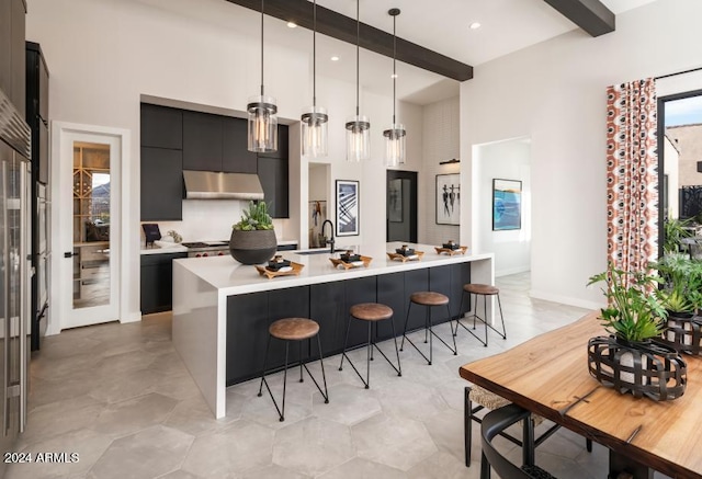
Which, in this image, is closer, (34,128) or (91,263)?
(34,128)

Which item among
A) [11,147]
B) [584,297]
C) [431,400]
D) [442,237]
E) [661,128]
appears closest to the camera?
[11,147]

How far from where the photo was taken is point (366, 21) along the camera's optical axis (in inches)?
186

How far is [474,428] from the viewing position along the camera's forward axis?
7.52ft

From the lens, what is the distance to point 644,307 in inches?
51.8

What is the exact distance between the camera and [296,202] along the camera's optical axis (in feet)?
20.1

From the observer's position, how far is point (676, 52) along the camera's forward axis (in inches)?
167

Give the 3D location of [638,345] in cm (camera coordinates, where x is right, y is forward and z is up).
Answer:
(100, 129, -37)

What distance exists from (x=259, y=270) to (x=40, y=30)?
3872 millimetres

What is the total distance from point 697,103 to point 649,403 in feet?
15.3

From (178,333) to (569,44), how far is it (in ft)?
20.0

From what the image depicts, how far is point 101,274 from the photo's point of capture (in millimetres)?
4496

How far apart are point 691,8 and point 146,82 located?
6.35 m

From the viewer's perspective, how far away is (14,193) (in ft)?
6.24

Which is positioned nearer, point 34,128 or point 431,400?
point 431,400

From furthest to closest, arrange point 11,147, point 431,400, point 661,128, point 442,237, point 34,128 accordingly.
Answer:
point 442,237
point 661,128
point 34,128
point 431,400
point 11,147

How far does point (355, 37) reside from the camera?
4.71 metres

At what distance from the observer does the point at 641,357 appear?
1226mm

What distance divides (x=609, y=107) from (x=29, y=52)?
249 inches

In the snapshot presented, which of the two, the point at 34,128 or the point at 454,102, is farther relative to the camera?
the point at 454,102

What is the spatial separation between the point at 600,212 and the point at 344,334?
3914 mm

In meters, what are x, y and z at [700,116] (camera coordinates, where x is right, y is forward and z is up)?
(3.89, 4.15, 1.37)

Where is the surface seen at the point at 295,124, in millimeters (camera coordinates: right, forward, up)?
(-901, 6062, 1873)
